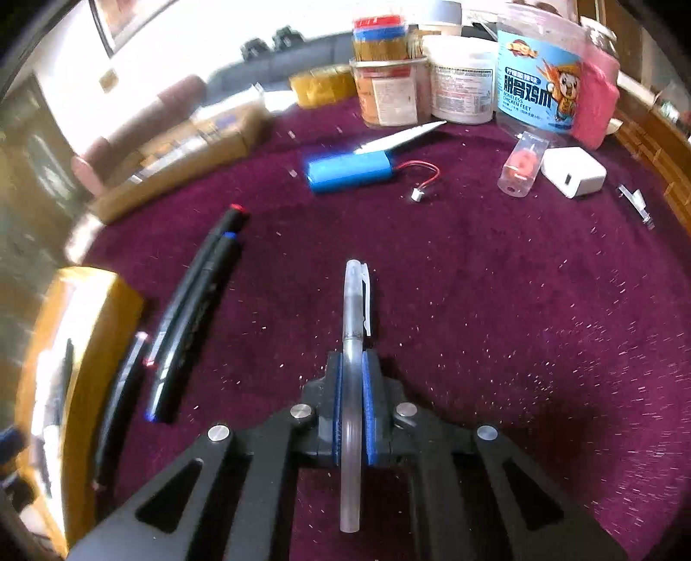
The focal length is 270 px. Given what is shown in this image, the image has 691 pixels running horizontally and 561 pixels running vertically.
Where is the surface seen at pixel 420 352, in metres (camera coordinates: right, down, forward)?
(0.036, 0.030, 0.126)

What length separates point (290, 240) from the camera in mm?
183

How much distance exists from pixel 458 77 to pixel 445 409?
0.30 metres

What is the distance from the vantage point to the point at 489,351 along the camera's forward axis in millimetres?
118

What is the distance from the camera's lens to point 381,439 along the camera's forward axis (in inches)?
2.70

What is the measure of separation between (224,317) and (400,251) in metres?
0.12

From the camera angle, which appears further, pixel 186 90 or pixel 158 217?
pixel 186 90

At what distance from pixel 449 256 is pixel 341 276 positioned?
67mm

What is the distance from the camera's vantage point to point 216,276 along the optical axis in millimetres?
169

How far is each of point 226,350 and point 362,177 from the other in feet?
0.52

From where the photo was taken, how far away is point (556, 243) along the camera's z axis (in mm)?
140

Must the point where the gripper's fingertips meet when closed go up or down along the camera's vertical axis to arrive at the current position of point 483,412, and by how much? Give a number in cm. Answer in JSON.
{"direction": "down", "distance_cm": 2.0}

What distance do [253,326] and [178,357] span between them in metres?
0.06

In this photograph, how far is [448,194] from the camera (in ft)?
0.59

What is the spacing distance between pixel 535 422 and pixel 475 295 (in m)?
0.08

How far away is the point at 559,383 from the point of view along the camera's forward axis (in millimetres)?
99

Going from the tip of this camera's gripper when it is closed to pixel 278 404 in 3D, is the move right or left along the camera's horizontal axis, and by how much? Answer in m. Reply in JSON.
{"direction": "left", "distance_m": 0.037}

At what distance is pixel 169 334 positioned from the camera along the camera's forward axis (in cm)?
14.7

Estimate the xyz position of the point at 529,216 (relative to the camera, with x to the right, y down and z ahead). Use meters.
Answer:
(0.133, -0.055, 0.156)

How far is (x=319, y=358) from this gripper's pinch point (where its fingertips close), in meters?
0.02

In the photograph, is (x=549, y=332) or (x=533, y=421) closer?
(x=533, y=421)

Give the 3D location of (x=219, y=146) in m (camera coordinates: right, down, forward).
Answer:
(-0.154, -0.173, 0.255)

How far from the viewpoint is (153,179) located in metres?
0.26

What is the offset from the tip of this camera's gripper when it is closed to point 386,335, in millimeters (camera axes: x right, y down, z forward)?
(19, -14, 5)

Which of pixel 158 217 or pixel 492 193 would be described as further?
pixel 158 217

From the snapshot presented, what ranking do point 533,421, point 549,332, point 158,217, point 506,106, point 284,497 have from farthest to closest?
point 158,217, point 506,106, point 549,332, point 533,421, point 284,497

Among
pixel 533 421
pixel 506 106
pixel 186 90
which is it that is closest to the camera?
pixel 533 421
